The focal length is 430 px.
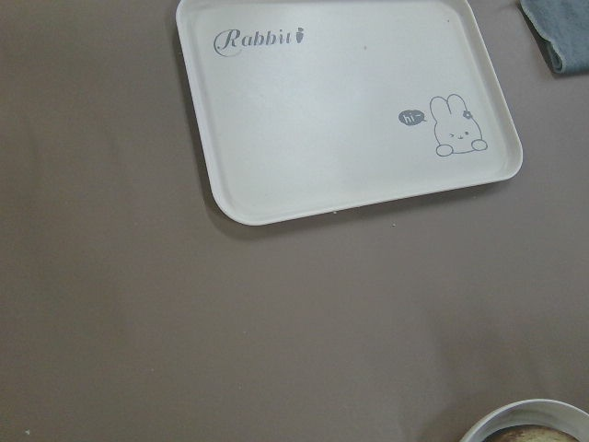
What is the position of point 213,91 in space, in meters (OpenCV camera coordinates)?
(-0.071, -0.114, 0.370)

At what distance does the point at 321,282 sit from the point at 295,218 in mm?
57

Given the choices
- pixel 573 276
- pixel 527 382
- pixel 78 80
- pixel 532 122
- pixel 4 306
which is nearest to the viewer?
pixel 4 306

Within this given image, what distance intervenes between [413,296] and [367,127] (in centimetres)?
15.9

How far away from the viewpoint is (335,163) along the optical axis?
38.1 centimetres

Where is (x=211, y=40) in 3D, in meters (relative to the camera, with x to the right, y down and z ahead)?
(-0.075, -0.163, 0.381)

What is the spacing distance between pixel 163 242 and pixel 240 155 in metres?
0.10

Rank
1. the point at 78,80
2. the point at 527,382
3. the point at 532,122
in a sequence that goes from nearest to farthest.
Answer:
1. the point at 78,80
2. the point at 527,382
3. the point at 532,122

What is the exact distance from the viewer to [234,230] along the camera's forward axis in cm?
34.5

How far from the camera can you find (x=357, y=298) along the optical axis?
356 millimetres

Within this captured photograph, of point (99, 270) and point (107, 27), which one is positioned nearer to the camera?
point (99, 270)

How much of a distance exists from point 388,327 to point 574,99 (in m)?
0.34

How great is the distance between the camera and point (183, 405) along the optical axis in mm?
305

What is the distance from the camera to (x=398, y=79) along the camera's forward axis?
421 mm

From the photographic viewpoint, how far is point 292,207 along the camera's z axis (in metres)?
0.36

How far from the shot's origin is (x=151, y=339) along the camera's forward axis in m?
0.31

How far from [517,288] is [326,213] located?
0.639 ft

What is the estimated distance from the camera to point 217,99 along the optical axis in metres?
0.37

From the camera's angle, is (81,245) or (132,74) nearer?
(81,245)

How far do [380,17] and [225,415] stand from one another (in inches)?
15.53

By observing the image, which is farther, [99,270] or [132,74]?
[132,74]

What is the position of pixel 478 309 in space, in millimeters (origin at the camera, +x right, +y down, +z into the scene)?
(163, 77, 381)

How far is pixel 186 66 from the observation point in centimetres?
36.2
